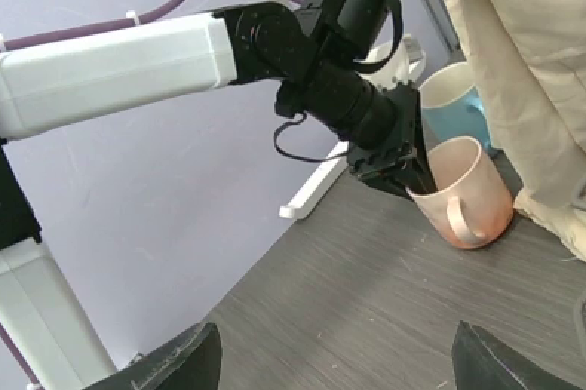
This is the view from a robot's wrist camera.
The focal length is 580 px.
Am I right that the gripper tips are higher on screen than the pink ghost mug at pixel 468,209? No
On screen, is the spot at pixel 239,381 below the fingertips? Yes
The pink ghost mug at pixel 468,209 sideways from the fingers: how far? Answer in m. Right: 0.12 m
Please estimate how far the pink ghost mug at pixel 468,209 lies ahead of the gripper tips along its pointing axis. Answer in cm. 33 cm
